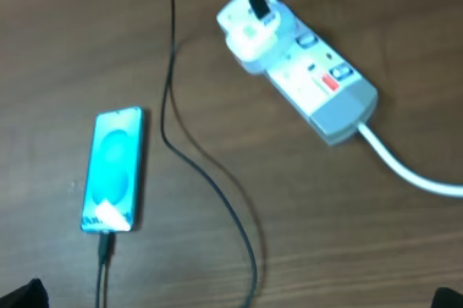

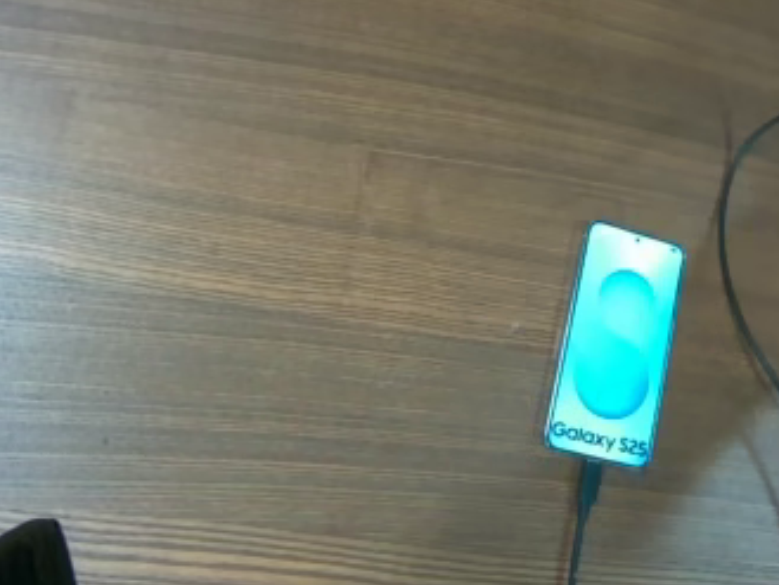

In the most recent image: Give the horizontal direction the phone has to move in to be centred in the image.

left

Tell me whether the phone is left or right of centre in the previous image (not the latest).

left

